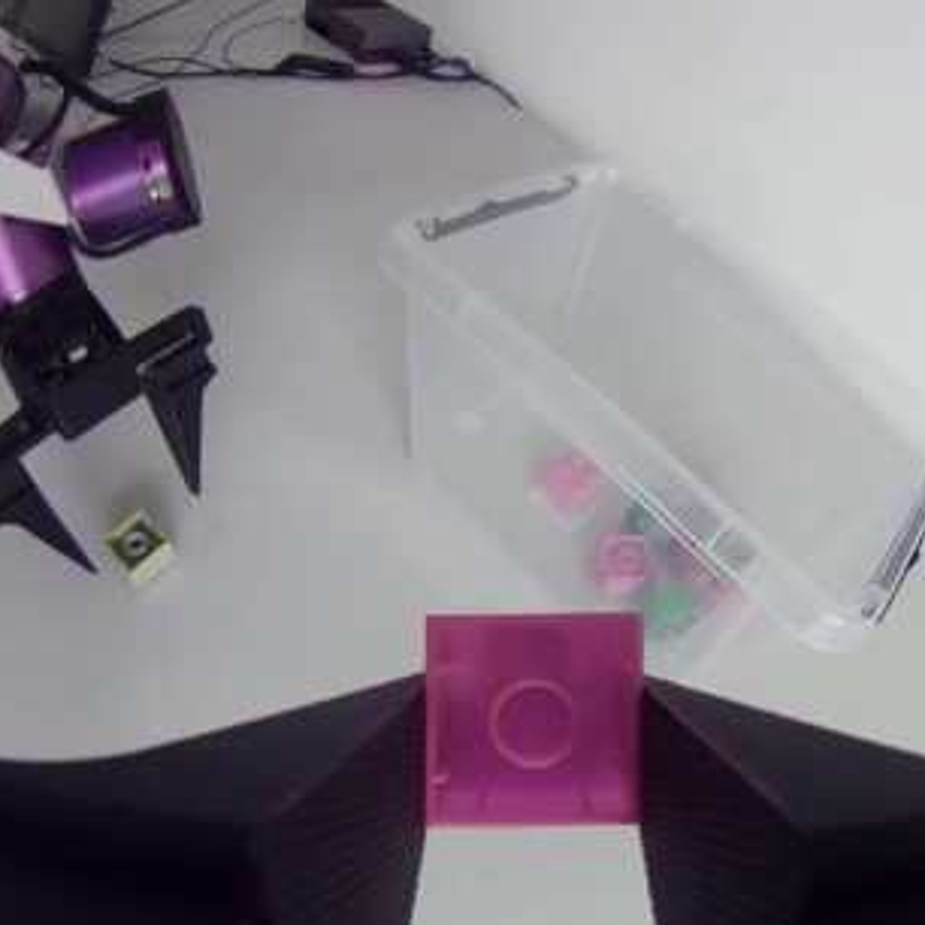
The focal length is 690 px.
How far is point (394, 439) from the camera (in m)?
0.46
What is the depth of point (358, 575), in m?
0.40
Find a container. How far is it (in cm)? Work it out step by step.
Position in the image: (775, 515)
Edges: (532, 573), (748, 267)
Size in the image = √((748 - 532)² + (573 - 267)²) = 375 px
Real size ≈ 22.3 cm
Distance = focal length × real size / size in the image = 690 × 22.3 / 375 = 41.0 cm
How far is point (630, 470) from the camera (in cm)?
26.7
